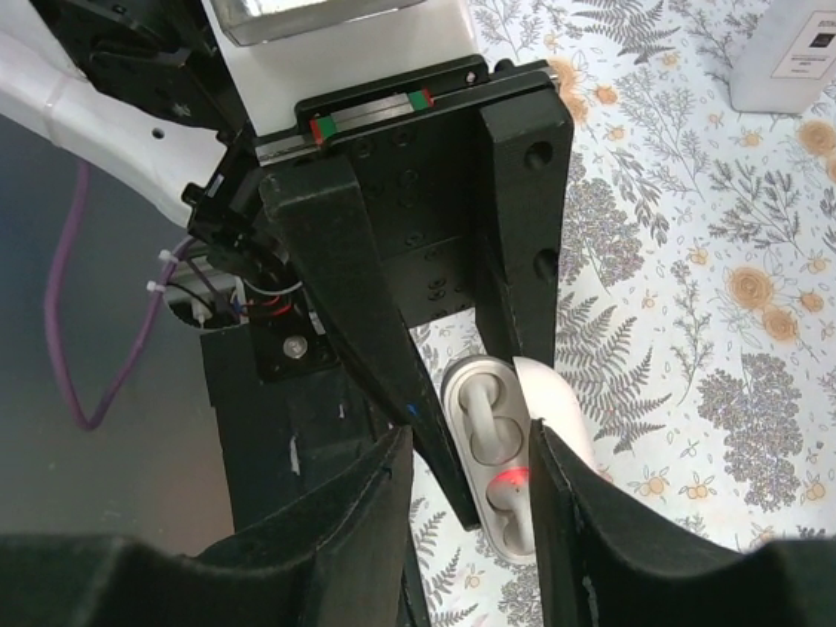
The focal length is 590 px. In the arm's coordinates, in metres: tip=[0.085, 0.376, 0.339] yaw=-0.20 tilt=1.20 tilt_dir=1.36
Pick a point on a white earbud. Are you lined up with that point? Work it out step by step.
White earbud: at (507, 494)
Spot straight below the gripper: (469, 455)
Gap right in the image ≈ 0.011 m
Gap up in the image ≈ -0.011 m
Image right, in the arm's axes = (cos(yaw), sin(yaw)) = (cos(-0.20), sin(-0.20)) = (0.980, -0.199)
Image up, in the arm's axes = (-sin(yaw), cos(yaw)) = (0.199, 0.980)
Move = gap right × image right + gap up × image up = 0.011 × (0.980, -0.199) + (-0.011) × (0.199, 0.980) = (0.009, -0.013) m
New position = tip + move = (0.085, 0.376) + (0.009, -0.013) = (0.094, 0.363) m
Distance to move = √(0.009² + (-0.013)²) = 0.016 m
Lined up (within 0.02 m)? 0.016 < 0.02, so yes
